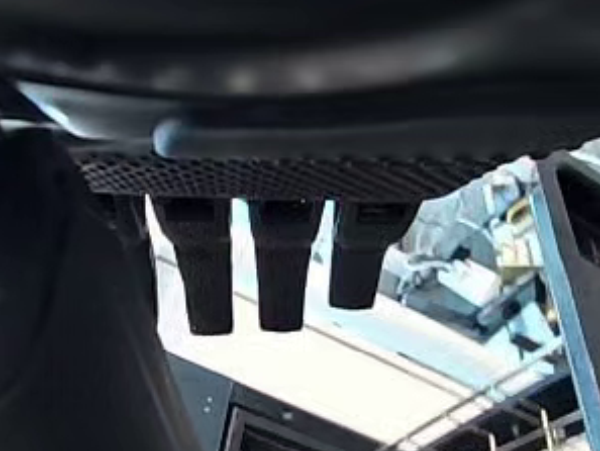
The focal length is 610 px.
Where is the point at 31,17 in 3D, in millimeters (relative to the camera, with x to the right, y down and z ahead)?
(-21, -16, 49)

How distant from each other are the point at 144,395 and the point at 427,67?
0.042 meters

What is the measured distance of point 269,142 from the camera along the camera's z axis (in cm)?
6.4

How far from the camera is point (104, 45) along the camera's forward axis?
51mm

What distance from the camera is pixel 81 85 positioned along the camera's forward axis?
5.5cm

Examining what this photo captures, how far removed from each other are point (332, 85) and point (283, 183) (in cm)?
3.5

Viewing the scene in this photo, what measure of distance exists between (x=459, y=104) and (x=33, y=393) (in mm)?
46

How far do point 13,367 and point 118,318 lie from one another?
0.041 ft

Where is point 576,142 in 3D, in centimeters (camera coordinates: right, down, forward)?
(3.0, -0.9, 6.8)

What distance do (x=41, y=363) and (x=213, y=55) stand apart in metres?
0.030

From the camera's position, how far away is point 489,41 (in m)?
0.054

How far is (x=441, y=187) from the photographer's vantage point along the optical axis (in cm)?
9.2

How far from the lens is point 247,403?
50.8cm

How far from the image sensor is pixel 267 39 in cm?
5.2

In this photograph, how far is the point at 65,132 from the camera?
0.066 metres

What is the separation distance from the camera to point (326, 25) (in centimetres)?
5.2

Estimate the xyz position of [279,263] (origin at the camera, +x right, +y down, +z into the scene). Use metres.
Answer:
(-0.005, 0.010, 0.149)
